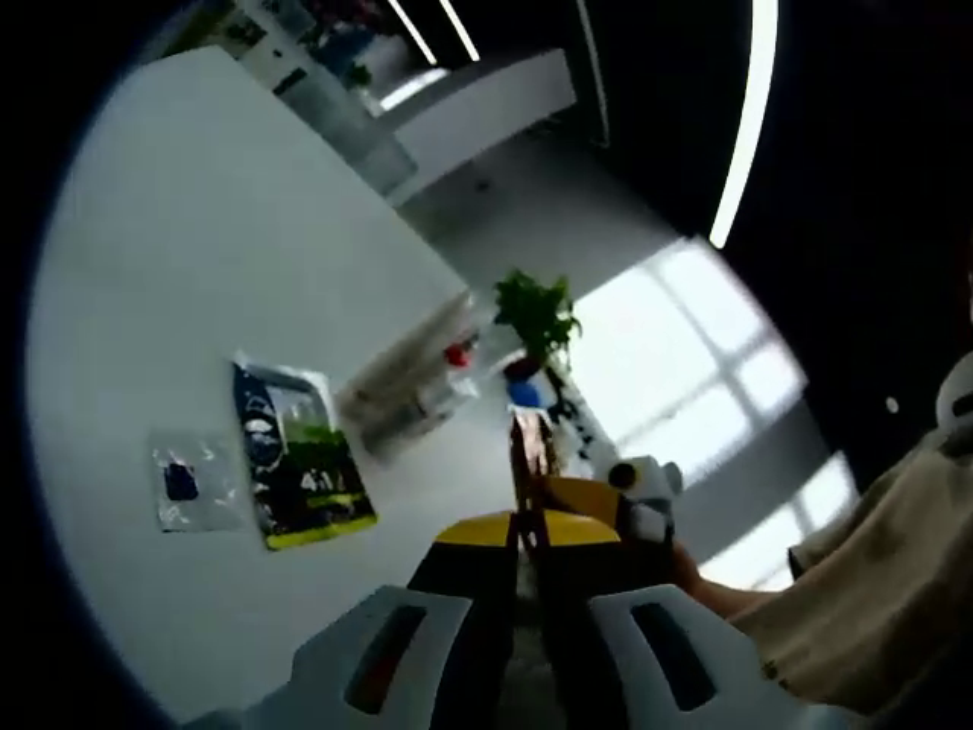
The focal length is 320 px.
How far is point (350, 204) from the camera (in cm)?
64.6
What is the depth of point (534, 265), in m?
2.686
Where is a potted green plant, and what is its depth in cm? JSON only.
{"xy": [538, 312], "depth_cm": 110.9}
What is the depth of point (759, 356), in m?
2.153
